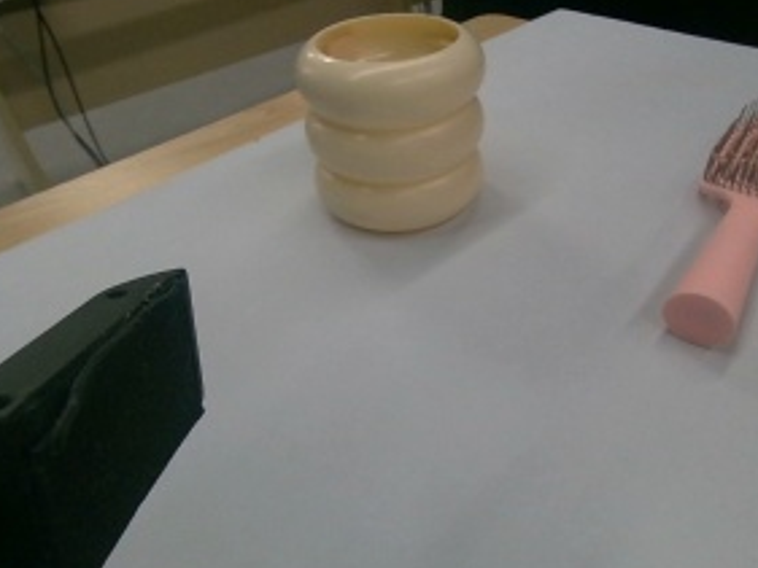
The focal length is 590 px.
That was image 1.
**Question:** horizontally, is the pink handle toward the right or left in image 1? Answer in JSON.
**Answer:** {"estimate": "right"}

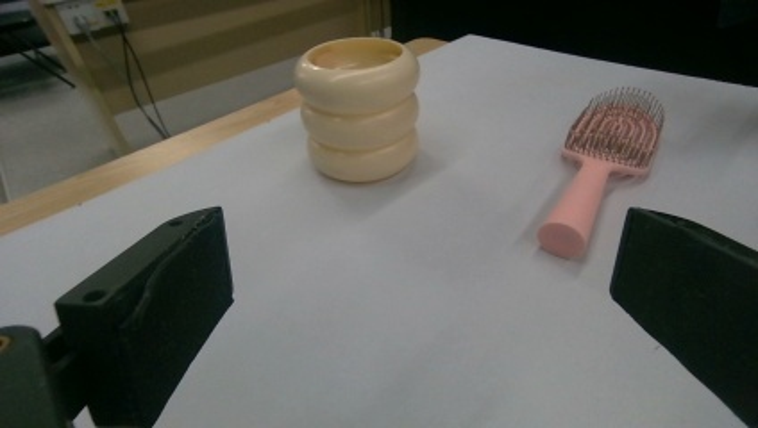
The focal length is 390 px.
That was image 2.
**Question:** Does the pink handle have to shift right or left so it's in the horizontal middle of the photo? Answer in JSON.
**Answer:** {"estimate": "left"}

